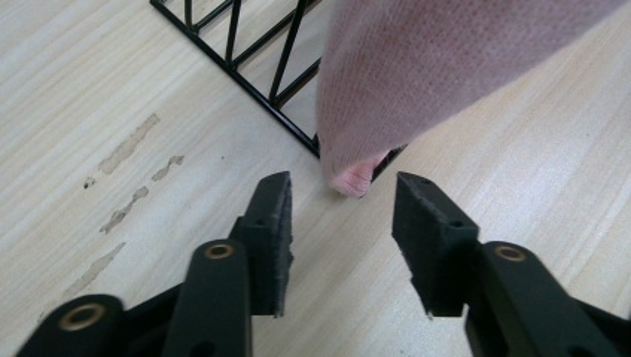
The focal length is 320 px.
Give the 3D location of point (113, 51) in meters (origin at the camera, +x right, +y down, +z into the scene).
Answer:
(-0.111, -0.070, 0.177)

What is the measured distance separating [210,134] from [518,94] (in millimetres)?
167

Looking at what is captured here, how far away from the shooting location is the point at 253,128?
167 millimetres

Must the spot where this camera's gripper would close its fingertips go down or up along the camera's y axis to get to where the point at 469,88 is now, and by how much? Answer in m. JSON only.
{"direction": "up", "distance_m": 0.027}

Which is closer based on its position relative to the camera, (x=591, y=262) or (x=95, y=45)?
(x=591, y=262)

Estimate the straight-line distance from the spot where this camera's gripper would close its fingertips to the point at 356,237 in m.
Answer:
0.049

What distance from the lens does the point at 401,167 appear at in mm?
164

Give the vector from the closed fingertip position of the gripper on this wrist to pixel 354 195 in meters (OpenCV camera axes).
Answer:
(0.008, 0.002, 0.037)

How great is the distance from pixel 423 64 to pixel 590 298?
0.154 m

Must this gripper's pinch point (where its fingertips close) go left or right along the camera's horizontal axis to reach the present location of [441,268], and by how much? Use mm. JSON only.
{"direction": "right", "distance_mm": 19}

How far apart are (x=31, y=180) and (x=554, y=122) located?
27.1cm

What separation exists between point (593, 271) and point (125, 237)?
0.224 meters

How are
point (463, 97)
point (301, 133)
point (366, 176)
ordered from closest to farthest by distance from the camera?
point (463, 97), point (366, 176), point (301, 133)

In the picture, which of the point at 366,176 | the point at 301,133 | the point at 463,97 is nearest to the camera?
the point at 463,97

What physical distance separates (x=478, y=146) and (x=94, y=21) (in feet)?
0.731

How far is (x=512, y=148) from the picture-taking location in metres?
0.167

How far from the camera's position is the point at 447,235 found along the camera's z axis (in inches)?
2.87

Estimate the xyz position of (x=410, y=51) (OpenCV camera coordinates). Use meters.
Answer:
(0.022, -0.029, 0.073)

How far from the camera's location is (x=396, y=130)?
0.306 ft

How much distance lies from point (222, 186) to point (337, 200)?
0.057 meters

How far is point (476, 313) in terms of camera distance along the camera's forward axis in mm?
70

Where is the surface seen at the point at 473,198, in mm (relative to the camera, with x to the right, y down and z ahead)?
(80, 10, 161)

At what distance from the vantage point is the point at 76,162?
161mm

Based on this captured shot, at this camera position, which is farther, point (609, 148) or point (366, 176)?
point (609, 148)

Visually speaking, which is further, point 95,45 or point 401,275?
point 95,45

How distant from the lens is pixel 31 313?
5.70 inches

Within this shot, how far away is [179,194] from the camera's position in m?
0.158
